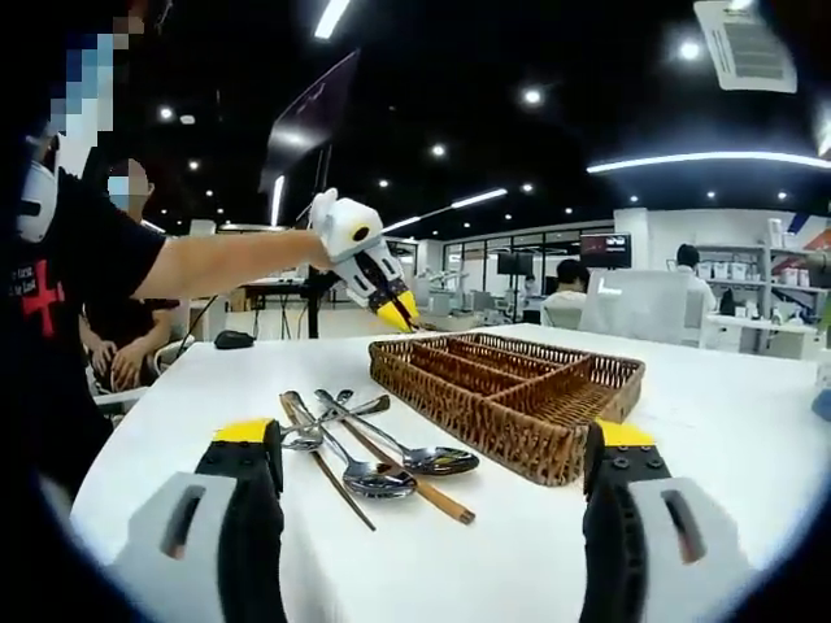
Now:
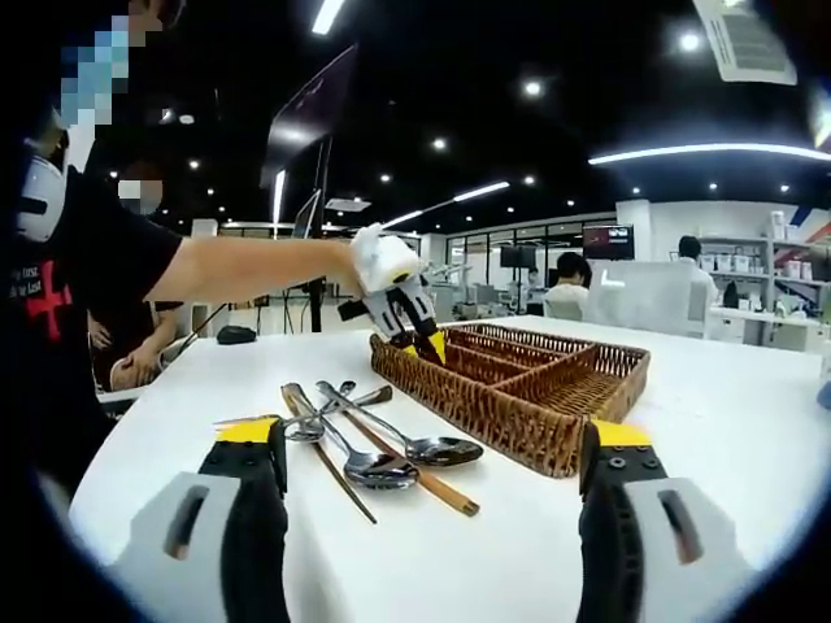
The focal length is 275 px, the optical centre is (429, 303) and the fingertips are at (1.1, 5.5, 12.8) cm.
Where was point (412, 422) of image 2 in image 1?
[409, 432]
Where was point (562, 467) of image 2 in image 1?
[555, 477]
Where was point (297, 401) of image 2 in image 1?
[296, 410]
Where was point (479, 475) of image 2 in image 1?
[475, 485]
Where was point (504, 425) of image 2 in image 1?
[499, 435]
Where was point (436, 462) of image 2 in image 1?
[433, 472]
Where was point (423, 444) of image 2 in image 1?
[421, 454]
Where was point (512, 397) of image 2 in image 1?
[507, 409]
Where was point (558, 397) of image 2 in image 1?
[554, 408]
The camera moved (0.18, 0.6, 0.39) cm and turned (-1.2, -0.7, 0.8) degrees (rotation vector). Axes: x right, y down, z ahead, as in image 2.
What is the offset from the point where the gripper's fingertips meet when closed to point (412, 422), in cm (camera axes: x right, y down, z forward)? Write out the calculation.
Same point in image 1: (409, 432)
Lens distortion: small
Corrected for the turn = (409, 432) rotated by (1.2, 0.7, -0.8) degrees = (414, 425)
Disparity in y = 425 - 422 = 3 px, too small to triangulate
Depth by eye ~ 25.4 cm
Right of the camera ~ -1.7 cm
Down from the camera ~ 11.9 cm
Offset = (right, down, depth) - fingertips = (-1.7, 11.9, 25.4) - (1.1, 5.5, 12.8) = (-2.8, 6.4, 12.6) cm
Between the fingers? no
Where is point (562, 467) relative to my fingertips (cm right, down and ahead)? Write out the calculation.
Same point in image 1: (555, 477)
Lens distortion: too large to triangulate
Depth by eye ~ 15.6 cm
Right of the camera ~ 9.7 cm
Down from the camera ~ 12.0 cm
Offset = (right, down, depth) - fingertips = (9.7, 12.0, 15.6) - (1.1, 5.5, 12.8) = (8.6, 6.5, 2.8) cm
Between the fingers? no
